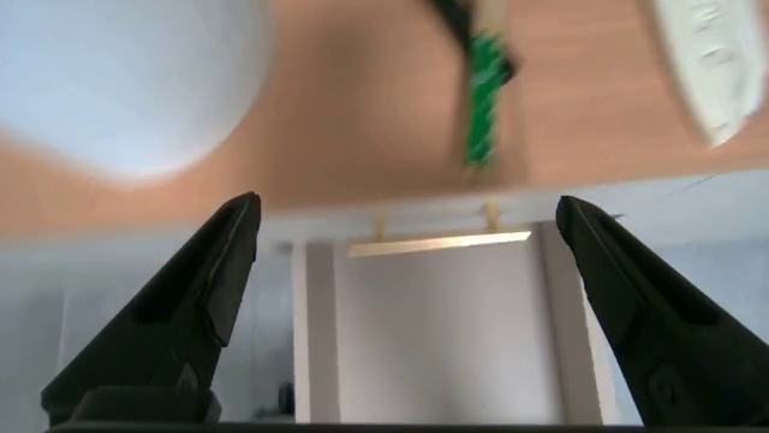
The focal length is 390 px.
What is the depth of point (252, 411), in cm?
96.2
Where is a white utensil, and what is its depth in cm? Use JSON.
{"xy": [709, 54], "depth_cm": 19.0}
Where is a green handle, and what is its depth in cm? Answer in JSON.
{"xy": [483, 108], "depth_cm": 20.5}
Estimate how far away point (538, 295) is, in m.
0.57
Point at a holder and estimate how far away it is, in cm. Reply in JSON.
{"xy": [132, 83], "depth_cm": 17.5}
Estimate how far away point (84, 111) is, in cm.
17.1
